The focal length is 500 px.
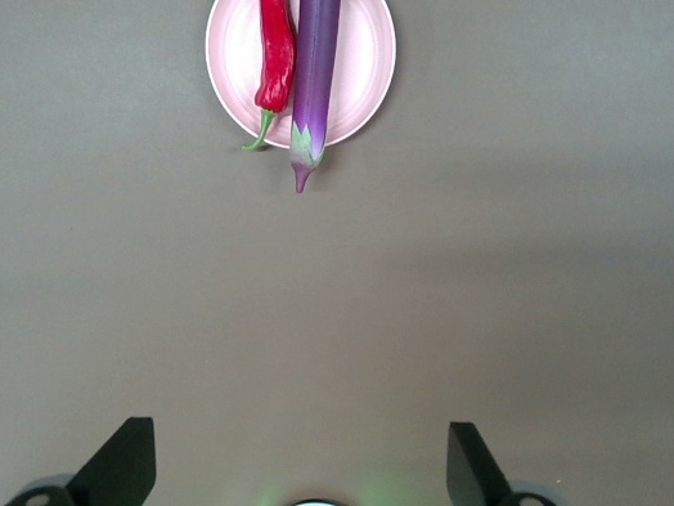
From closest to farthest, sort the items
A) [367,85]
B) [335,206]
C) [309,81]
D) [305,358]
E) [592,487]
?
1. [309,81]
2. [367,85]
3. [335,206]
4. [305,358]
5. [592,487]

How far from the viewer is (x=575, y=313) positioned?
0.624 m

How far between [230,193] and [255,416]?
30.3cm

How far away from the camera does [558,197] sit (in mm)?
585

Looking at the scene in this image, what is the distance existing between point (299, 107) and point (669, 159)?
426mm

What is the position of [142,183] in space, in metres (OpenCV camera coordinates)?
(-0.230, -0.082, 0.586)

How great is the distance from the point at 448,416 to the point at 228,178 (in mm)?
422

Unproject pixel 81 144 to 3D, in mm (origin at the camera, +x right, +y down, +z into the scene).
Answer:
(-296, -125, 574)

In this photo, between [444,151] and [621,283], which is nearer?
[444,151]

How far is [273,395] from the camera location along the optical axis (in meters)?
0.661

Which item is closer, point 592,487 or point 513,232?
point 513,232

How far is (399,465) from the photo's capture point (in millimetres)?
688

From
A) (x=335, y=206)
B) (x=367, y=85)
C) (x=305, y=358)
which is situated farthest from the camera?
(x=305, y=358)

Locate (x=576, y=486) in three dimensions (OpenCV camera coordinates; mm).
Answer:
(339, 329, 695)

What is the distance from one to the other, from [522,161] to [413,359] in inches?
10.93

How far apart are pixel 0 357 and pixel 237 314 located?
326 millimetres

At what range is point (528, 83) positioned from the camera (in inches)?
21.71

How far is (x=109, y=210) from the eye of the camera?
59.5 cm

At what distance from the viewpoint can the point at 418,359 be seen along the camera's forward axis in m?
0.644

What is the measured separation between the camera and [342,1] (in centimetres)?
52.7

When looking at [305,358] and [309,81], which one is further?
[305,358]

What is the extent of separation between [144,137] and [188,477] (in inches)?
18.46

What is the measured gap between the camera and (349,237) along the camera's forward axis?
0.601 meters
